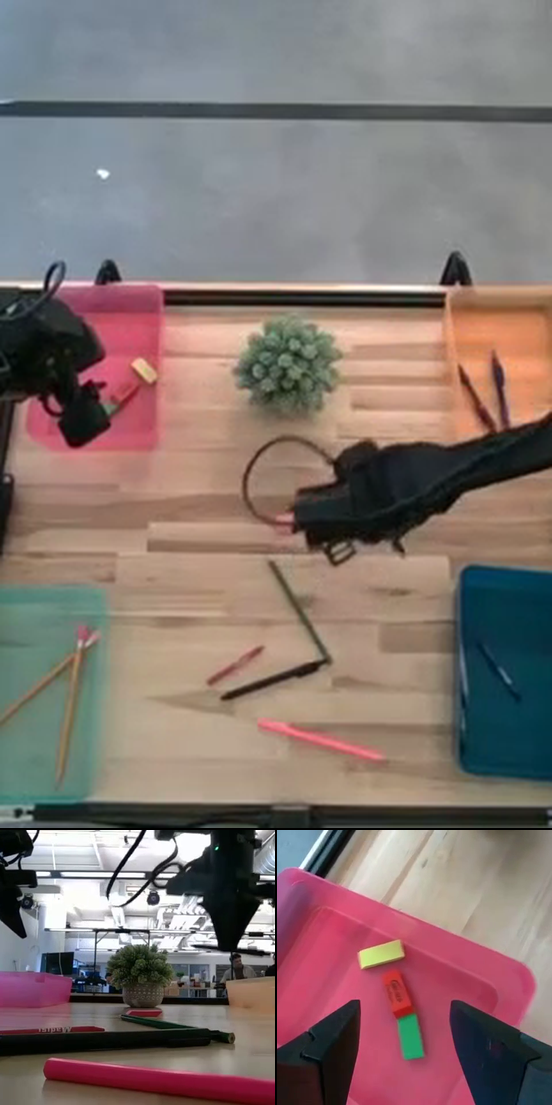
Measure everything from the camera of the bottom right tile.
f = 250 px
Q: I need to know whether the pink bin at (x=278, y=983) is less than 4 in from the hand's fingertips. Format: JSON
A: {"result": false}
